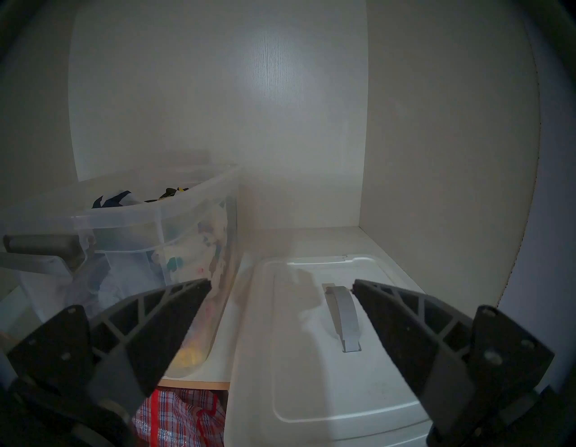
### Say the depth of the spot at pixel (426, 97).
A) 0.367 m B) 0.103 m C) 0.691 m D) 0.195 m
A

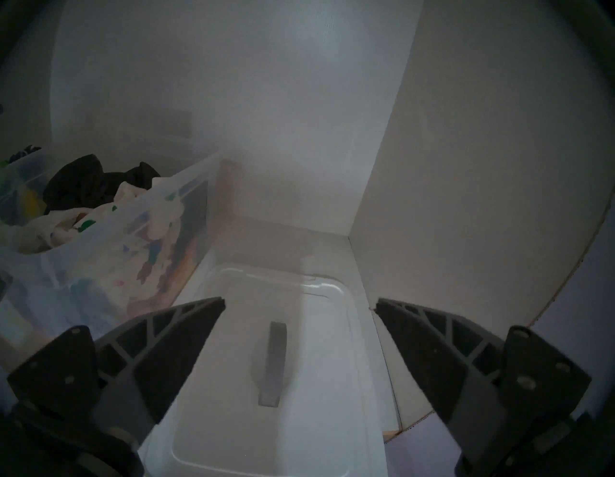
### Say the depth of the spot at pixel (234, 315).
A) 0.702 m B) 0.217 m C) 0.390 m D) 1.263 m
C

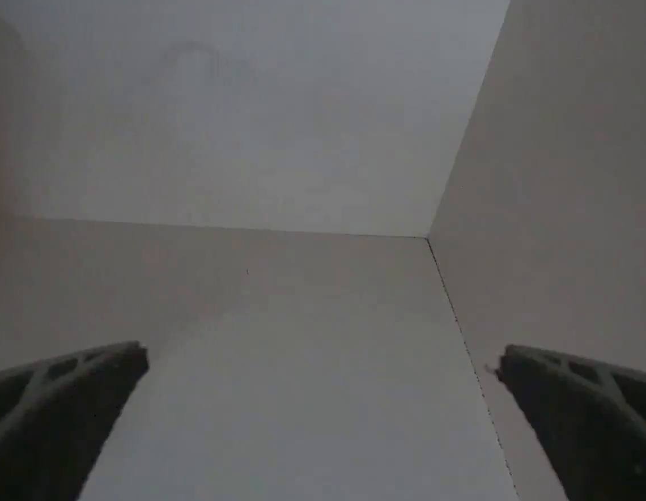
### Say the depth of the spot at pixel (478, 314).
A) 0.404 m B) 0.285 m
A

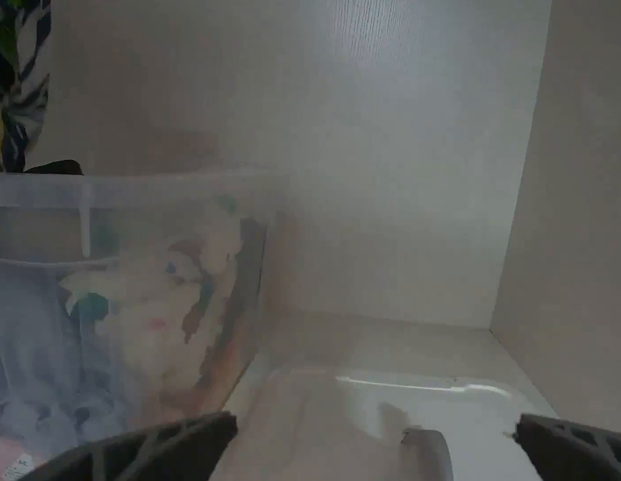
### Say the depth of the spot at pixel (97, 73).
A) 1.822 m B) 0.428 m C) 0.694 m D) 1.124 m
C

